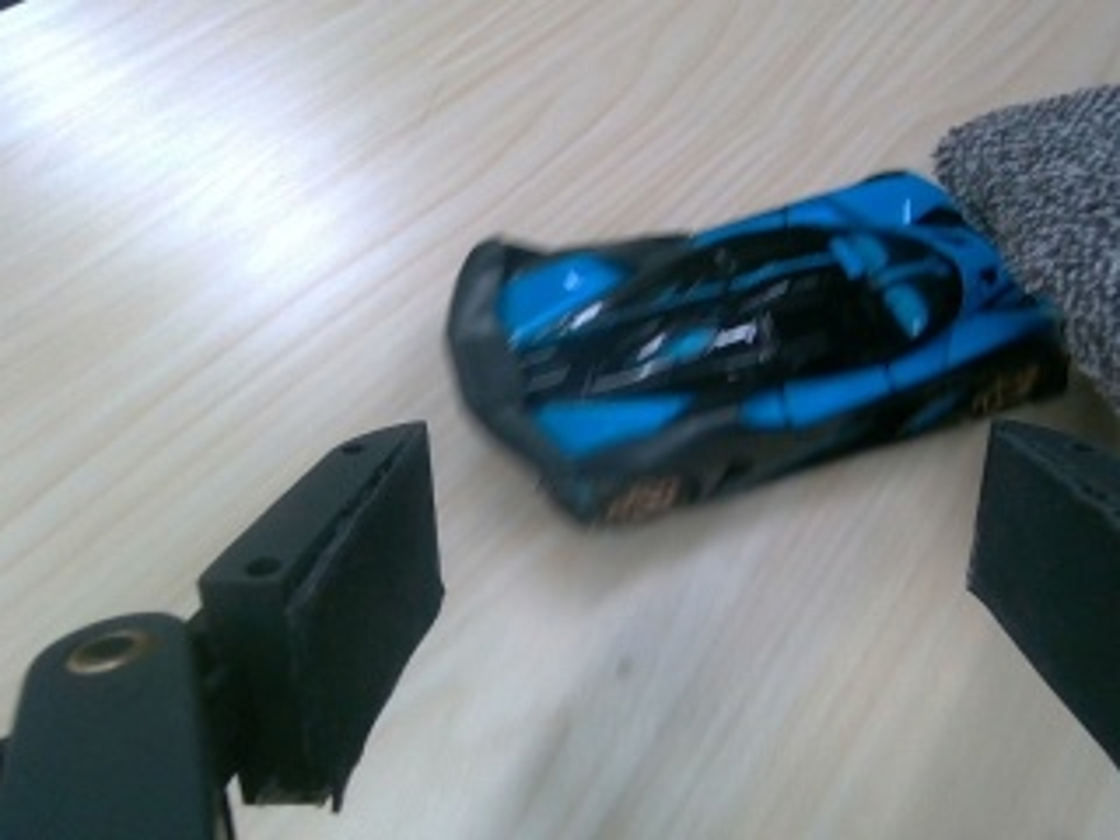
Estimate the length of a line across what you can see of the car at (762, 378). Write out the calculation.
Real size ≈ 6.2 cm
Endpoints: (736, 223), (779, 478)
Size in pixels = √((779 - 736)² + (478 - 223)²) = 259 px
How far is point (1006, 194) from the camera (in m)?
0.147
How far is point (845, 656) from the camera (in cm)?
15.8
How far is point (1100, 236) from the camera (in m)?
0.133
